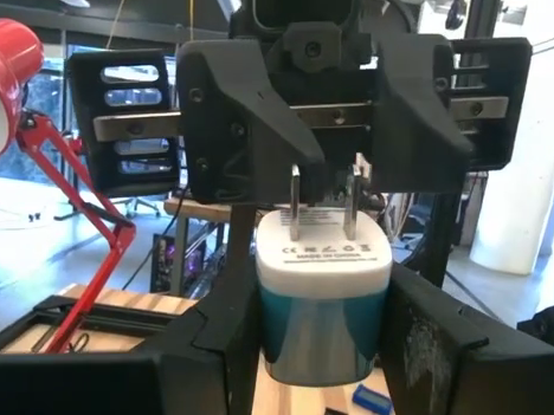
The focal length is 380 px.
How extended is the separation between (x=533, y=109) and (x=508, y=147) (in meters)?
4.78

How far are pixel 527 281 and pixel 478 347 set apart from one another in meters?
5.11

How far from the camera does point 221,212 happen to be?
204.5 centimetres

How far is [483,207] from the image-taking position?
4.53 meters

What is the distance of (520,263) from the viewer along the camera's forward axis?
14.035 feet

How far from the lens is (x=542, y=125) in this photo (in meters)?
3.99

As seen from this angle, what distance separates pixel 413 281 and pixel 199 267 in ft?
9.57

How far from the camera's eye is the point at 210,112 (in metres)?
0.15

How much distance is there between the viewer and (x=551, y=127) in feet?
12.96

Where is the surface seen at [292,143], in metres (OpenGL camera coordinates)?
(0.004, 0.017, -0.102)

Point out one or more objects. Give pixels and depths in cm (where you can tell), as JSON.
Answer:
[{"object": "plug charger", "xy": [322, 278], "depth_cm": 8.2}, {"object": "prongs", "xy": [295, 200]}]

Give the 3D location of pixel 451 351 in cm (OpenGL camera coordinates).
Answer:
(2.8, -2.3, -6.1)

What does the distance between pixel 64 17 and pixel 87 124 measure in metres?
5.78

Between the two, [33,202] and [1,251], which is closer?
[1,251]

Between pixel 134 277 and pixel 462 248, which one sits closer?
pixel 134 277

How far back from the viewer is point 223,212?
2.04 m

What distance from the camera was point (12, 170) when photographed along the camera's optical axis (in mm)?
5105
